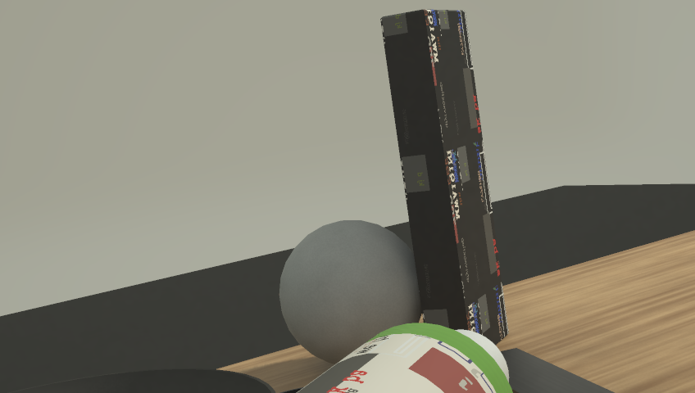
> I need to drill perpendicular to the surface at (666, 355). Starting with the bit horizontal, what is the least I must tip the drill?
90°
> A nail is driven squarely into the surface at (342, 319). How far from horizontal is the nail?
11°
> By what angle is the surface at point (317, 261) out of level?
50°
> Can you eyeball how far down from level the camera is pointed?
5°
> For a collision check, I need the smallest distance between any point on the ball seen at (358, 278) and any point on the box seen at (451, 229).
4 millimeters
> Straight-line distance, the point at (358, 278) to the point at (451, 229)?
45 millimeters
